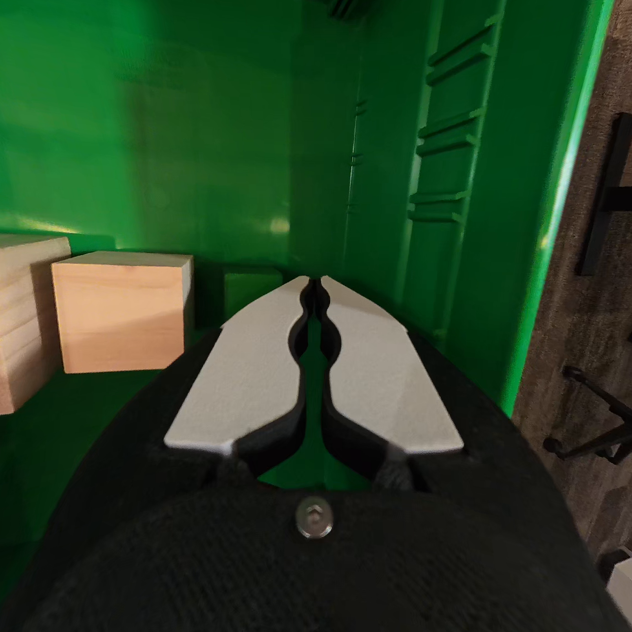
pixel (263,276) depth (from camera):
13.7 cm
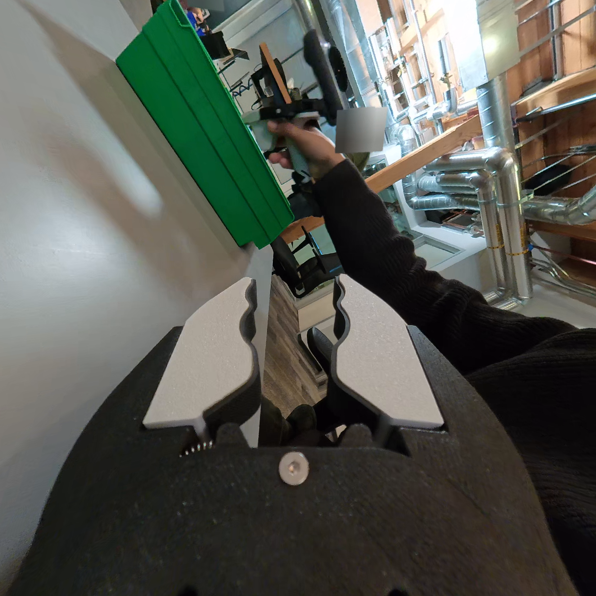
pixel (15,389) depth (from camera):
8.4 cm
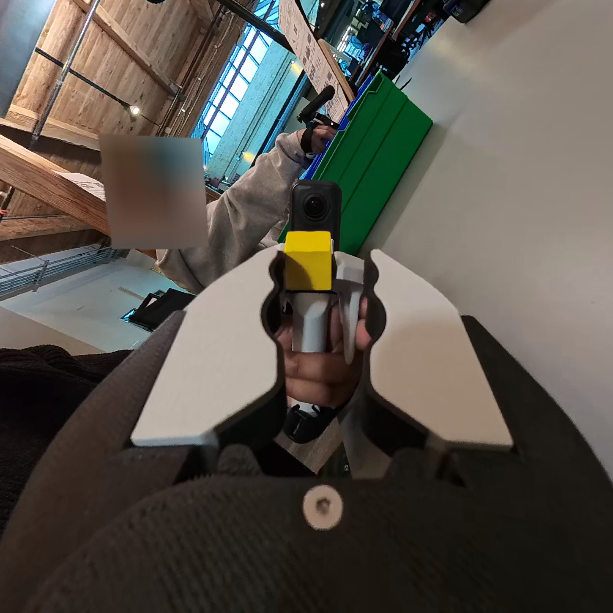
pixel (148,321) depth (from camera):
129.6 cm
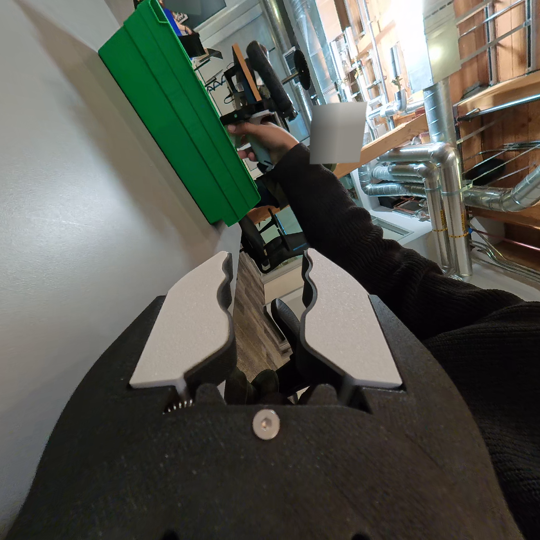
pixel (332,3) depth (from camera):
348.2 cm
